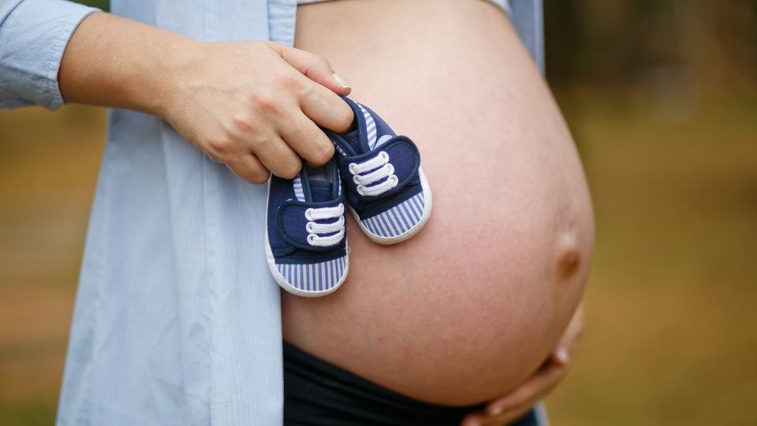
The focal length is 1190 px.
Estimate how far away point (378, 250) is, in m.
0.781
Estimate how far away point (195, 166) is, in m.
0.763
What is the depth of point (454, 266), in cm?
79.5
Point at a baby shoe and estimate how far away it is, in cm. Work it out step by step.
Pixel: (381, 177)
Edge pixels: (344, 97), (406, 239)
Apparent size = √((406 - 344)² + (239 - 97)²) = 155 px
Physical size ≈ 9.8 cm
Depth = focal length × physical size / apparent size = 1190 × 9.8 / 155 = 75.2 cm
